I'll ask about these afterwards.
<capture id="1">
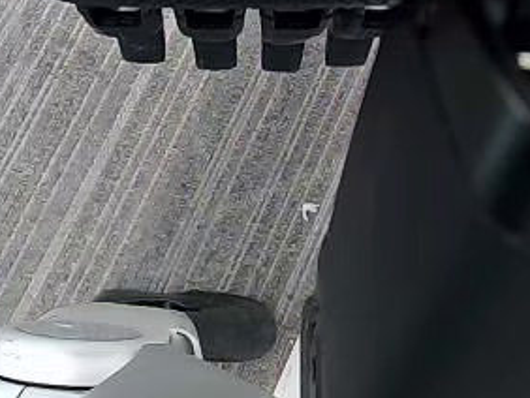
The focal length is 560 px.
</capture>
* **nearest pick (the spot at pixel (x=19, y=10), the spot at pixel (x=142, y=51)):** spot at pixel (x=142, y=51)
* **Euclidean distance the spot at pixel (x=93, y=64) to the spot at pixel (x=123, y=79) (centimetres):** 3.6
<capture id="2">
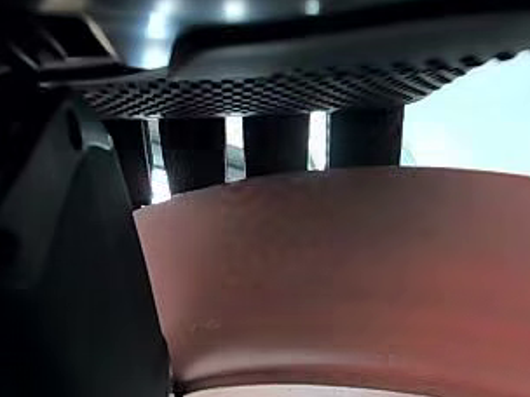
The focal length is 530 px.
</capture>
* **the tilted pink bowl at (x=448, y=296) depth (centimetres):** 8.7
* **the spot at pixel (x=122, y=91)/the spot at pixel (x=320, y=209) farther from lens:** spot at pixel (x=320, y=209)
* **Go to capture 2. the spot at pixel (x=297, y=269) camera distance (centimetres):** 9.0
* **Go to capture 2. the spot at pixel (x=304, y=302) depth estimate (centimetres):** 8.9
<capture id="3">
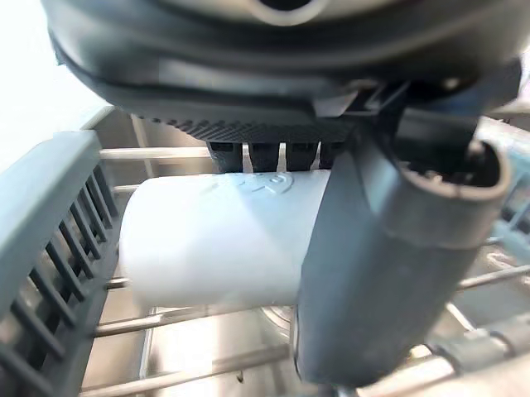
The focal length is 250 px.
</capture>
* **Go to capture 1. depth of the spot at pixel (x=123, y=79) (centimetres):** 59.7
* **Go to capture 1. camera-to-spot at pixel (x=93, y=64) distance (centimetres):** 59.3
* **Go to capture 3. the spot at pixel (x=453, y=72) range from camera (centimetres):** 4.3
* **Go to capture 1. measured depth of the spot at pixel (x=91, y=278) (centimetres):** 58.7
